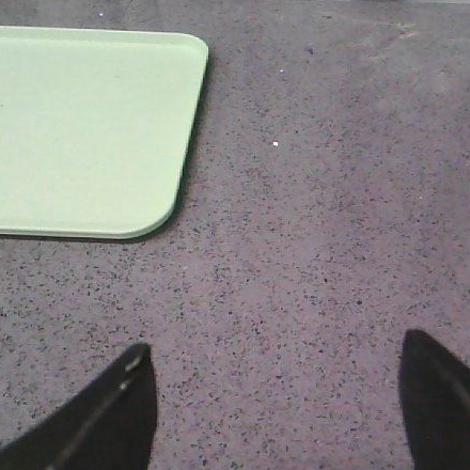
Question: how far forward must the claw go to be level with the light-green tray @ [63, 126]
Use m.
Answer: 0.349 m

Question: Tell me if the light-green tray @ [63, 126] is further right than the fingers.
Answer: No

